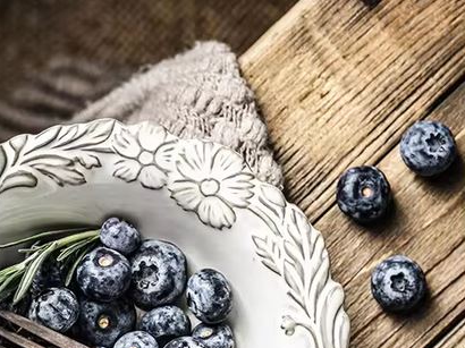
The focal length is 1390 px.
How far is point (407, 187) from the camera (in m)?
0.39
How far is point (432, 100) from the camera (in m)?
0.39
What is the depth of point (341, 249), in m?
0.40
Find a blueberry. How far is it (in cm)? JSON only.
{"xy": [157, 273], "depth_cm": 37.9}
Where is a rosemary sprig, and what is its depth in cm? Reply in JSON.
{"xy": [8, 280], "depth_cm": 37.4}
